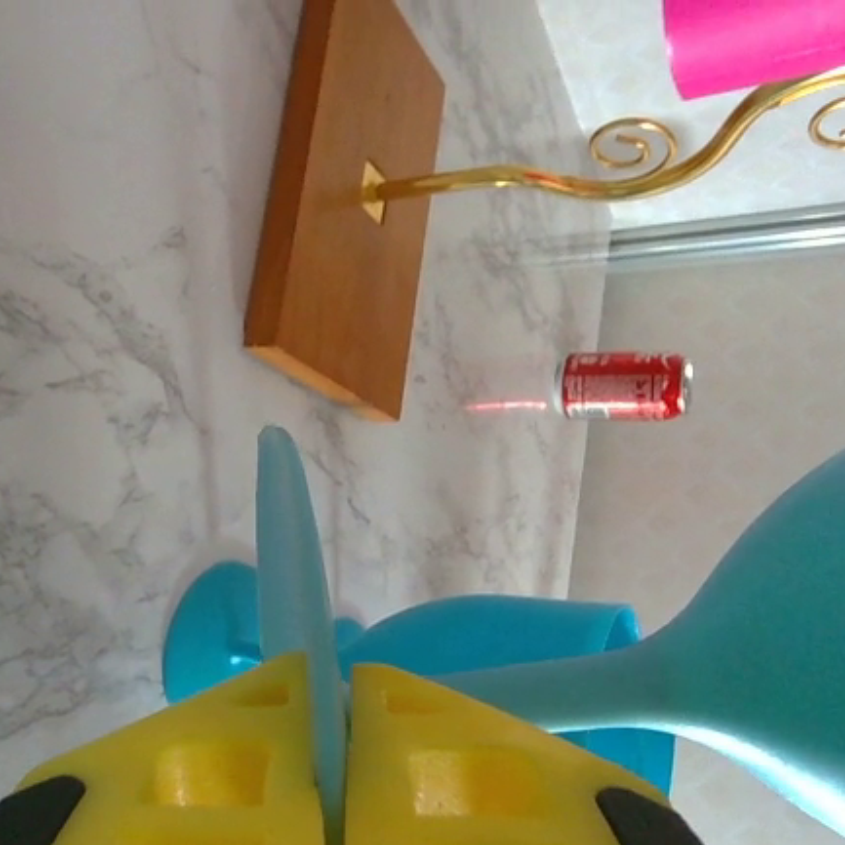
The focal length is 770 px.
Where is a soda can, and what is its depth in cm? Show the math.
Pixel: (621, 385)
Edge pixels: (559, 386), (687, 386)
Apparent size = 687 - 559 = 128 px
True size ≈ 11.4 cm
Distance = focal length × true size / apparent size = 770 × 11.4 / 128 = 68.6 cm
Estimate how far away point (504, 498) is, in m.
0.63
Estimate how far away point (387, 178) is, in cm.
40.3
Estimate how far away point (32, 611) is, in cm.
25.2
